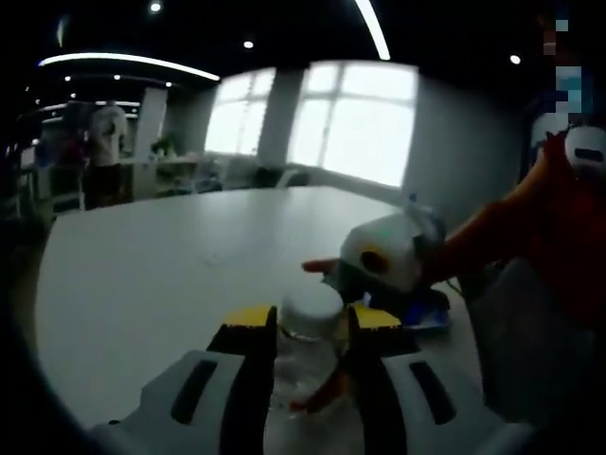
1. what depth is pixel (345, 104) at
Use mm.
Approximately 2448mm
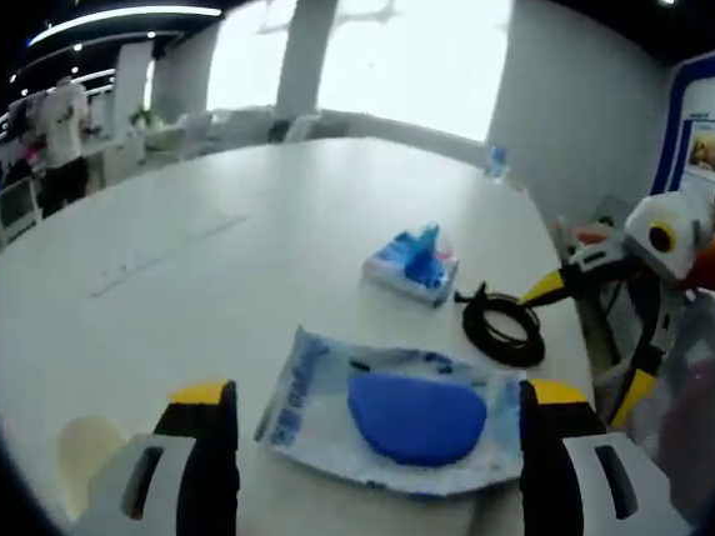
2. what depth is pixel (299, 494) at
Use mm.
Approximately 119mm
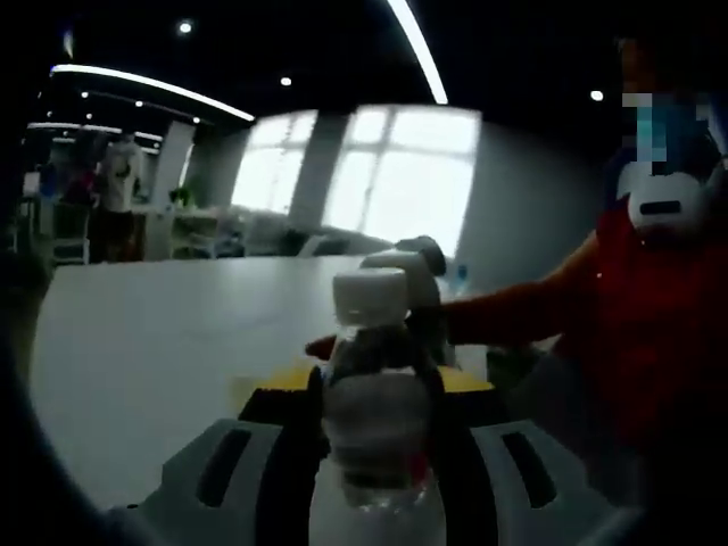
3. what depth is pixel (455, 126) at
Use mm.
Approximately 2347mm
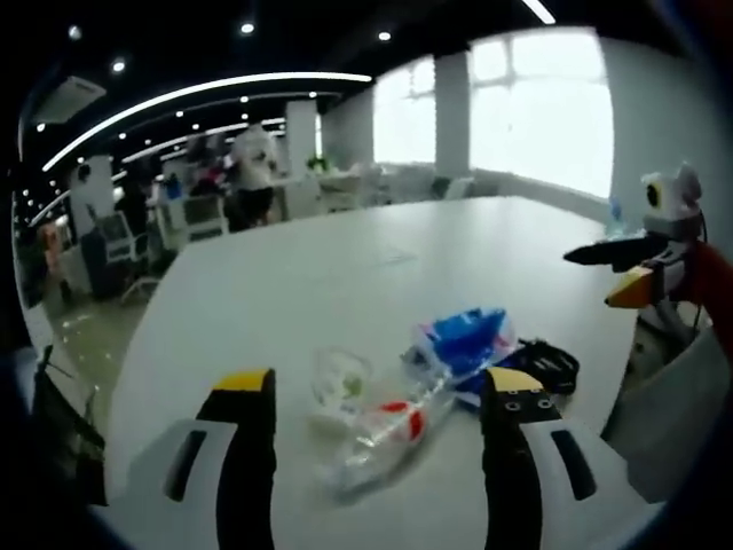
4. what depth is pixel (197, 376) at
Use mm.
Approximately 269mm
